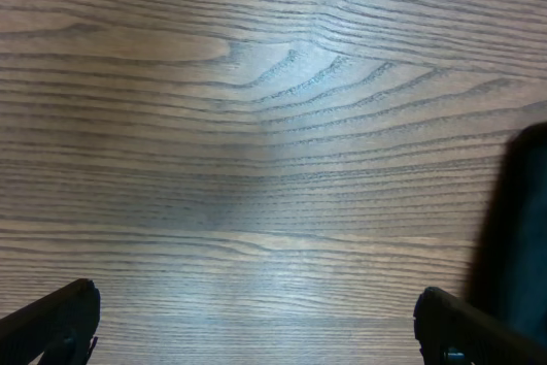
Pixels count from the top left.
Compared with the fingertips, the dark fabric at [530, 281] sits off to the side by 19.3 centimeters to the right.
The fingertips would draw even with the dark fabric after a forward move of 11.0 centimeters.
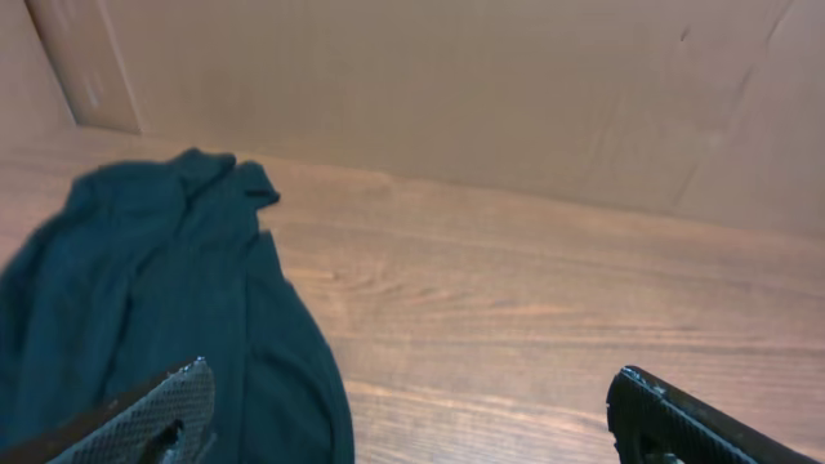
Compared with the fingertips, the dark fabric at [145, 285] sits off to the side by 22.6 centimeters to the left.
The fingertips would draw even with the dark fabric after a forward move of 22.4 centimeters.
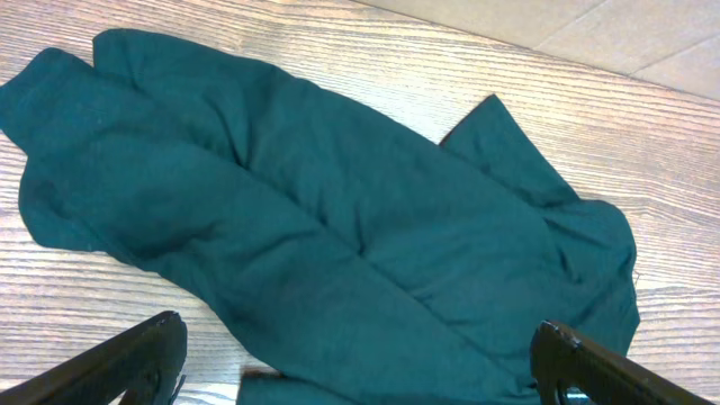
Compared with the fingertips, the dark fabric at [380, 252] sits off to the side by 1.9 centimeters to the right.
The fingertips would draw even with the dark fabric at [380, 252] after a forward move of 22.2 centimeters.
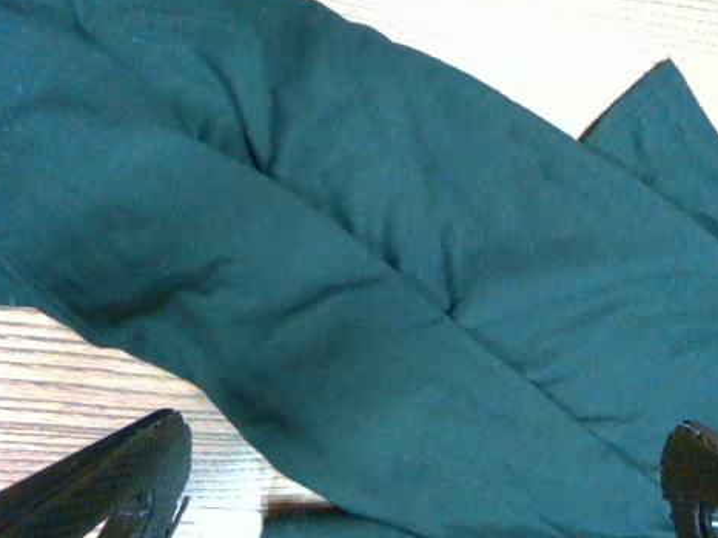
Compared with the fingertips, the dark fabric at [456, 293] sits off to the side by 1.6 centimeters to the right.
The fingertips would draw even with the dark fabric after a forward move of 19.2 centimeters.
